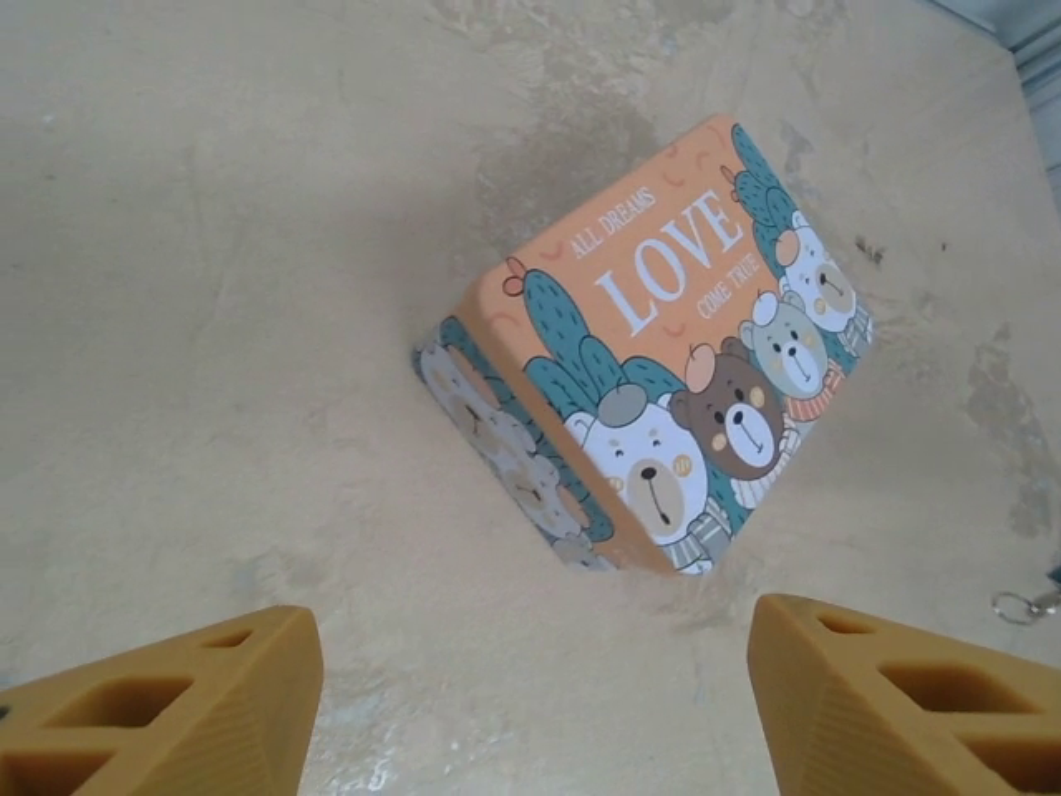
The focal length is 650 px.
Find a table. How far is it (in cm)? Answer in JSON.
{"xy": [201, 249], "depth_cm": 24.1}
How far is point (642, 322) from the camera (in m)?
0.237
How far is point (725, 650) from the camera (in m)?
0.310
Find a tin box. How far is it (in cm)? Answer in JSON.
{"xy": [663, 332], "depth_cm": 24.1}
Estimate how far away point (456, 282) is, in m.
0.289
